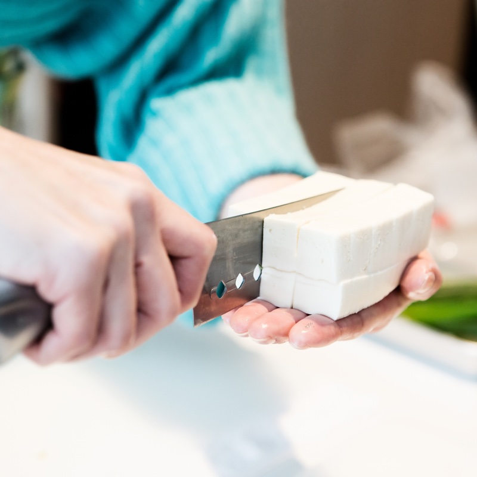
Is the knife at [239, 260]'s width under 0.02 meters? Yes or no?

No.

